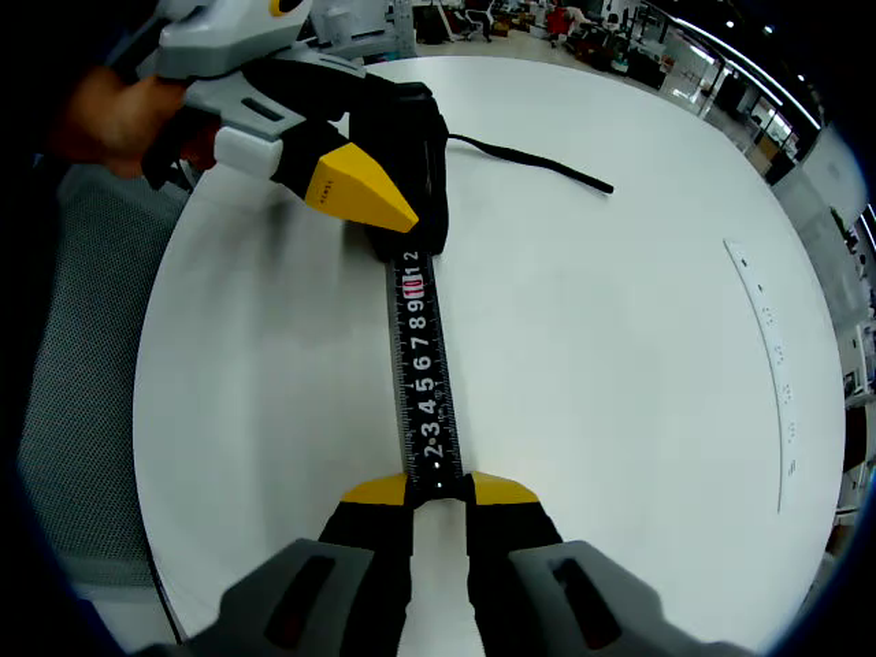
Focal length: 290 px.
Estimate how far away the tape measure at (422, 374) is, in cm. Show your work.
Physical size ≈ 2.3 cm
Edges: (395, 379), (446, 371)
Apparent size = √((446 − 395)² + (379 − 371)²) = 52 px
Depth = focal length × physical size / apparent size = 290 × 2.3 / 52 = 12.8 cm
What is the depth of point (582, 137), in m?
0.217
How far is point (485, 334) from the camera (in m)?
0.147
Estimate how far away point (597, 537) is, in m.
0.109
